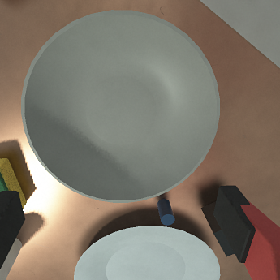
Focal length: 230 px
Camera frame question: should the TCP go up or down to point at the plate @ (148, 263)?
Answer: down
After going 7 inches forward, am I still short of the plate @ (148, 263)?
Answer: no
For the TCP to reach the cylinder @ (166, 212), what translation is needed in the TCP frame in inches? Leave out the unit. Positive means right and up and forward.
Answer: [2.2, -4.7, 4.8]
